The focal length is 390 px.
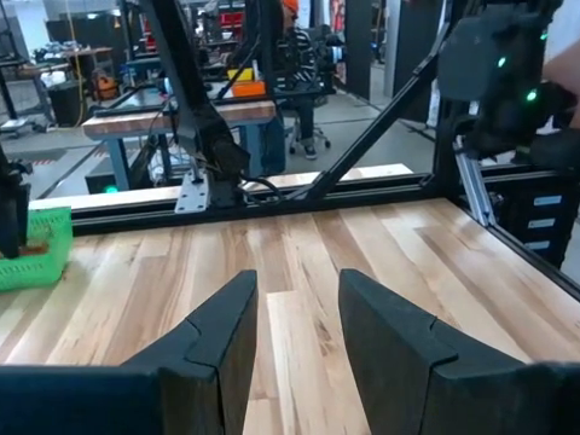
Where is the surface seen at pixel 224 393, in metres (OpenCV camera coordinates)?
(-0.010, 0.028, 0.060)

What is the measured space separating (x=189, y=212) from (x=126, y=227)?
0.342 ft

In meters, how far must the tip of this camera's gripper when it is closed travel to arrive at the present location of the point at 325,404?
0.244

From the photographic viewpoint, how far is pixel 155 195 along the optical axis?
0.736m

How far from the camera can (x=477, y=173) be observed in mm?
595

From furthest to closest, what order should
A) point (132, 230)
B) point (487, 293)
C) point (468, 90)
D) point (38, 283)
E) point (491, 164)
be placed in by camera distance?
point (491, 164) → point (132, 230) → point (38, 283) → point (487, 293) → point (468, 90)

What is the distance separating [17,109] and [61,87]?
84.9 cm

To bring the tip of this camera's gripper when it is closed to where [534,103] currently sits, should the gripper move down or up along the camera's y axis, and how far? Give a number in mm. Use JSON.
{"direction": "up", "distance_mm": 126}

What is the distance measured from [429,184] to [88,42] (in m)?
4.862

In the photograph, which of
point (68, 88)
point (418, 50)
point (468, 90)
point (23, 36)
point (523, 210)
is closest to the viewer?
point (468, 90)

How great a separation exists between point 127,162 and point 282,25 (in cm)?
125.6

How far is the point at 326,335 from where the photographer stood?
1.265 feet

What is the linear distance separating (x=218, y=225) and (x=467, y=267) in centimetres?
35.4

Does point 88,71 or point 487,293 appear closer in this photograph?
point 487,293

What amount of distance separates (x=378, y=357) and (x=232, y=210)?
0.557 meters

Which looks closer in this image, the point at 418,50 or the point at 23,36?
the point at 418,50

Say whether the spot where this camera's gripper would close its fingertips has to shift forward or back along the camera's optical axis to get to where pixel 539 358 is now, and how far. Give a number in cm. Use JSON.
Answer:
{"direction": "forward", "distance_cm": 23.9}

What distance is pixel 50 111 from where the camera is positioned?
4721 millimetres

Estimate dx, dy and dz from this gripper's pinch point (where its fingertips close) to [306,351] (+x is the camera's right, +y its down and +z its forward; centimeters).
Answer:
(1.1, 10.6, 25.8)

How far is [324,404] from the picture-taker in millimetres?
314

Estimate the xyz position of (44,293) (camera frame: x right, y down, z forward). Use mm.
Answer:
(-308, 95, 469)

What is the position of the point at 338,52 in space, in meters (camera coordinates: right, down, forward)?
(0.173, -0.591, 1.416)

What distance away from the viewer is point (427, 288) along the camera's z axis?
0.445 m

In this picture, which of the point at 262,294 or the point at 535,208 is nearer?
the point at 262,294

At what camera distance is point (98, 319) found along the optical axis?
16.53 inches

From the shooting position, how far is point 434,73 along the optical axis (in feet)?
1.898

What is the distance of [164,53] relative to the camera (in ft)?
1.668
